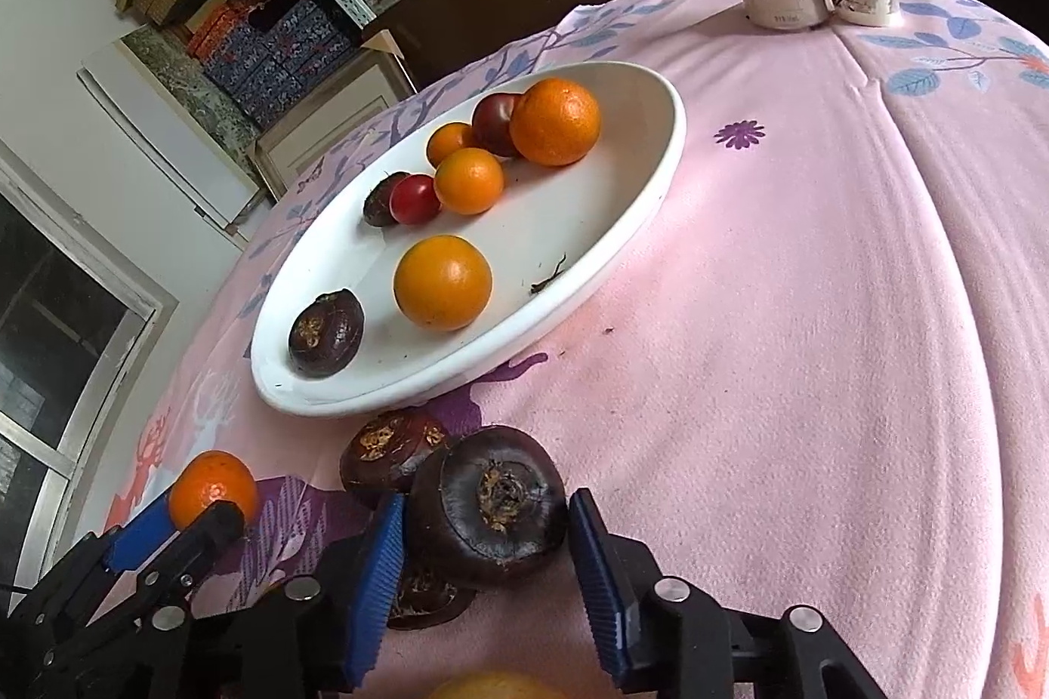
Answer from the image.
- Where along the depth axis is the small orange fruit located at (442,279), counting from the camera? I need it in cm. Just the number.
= 16.2
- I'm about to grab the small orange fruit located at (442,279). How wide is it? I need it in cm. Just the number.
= 3.6
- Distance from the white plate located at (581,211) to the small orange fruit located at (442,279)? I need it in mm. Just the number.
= 72
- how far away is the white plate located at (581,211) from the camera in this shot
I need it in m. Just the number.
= 0.187
